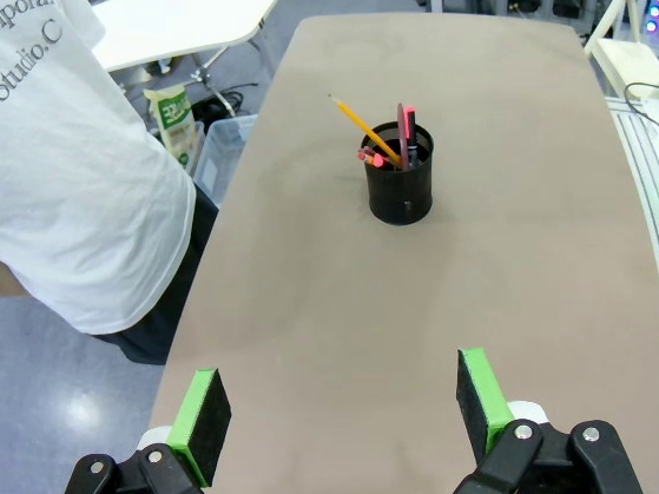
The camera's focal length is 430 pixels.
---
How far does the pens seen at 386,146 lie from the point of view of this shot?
It's 47.0 centimeters away.
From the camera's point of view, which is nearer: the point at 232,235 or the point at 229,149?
The point at 232,235 sits closer.
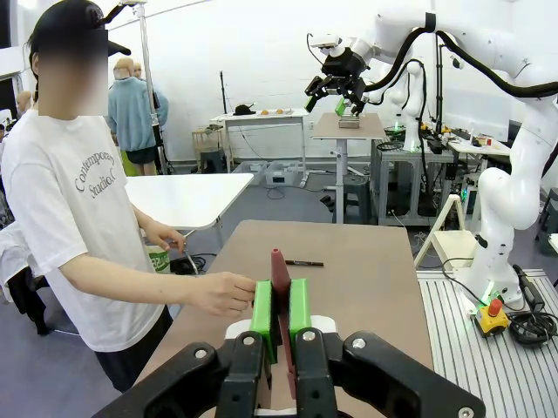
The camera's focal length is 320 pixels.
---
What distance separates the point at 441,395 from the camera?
The depth is 7.3 centimeters.
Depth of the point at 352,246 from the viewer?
Its depth is about 96.9 centimeters.
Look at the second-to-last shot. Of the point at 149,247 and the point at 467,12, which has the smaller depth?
Going with the point at 149,247.
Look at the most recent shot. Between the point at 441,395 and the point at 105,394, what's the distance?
approx 194.4 centimeters
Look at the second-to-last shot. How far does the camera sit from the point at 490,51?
Depth: 70.1 centimeters.
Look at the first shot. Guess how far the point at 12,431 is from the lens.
Roughly 142.9 centimeters from the viewpoint.
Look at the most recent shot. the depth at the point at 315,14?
Maybe 353.8 centimeters.
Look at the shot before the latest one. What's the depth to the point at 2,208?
It's roughly 42.4 centimeters from the lens.
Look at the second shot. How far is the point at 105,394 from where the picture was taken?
I'd say 140.1 centimeters.
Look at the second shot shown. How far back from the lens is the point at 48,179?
49.2 centimeters or so.
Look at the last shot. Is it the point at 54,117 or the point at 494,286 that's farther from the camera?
The point at 494,286 is deeper.
